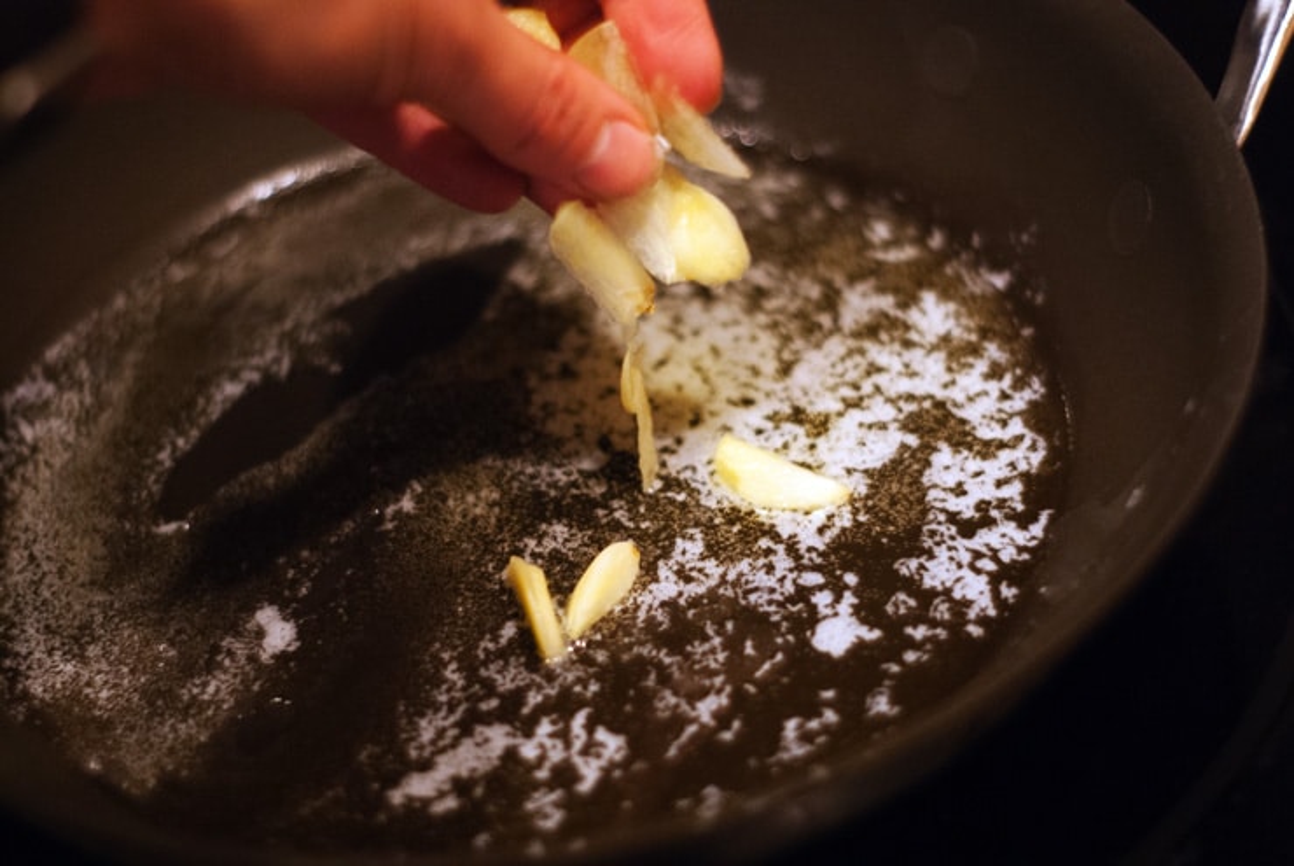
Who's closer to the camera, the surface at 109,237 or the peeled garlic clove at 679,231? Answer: the peeled garlic clove at 679,231
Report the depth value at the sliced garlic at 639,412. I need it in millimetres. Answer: 273 mm
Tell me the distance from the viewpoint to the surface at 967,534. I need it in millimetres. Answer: 264 mm
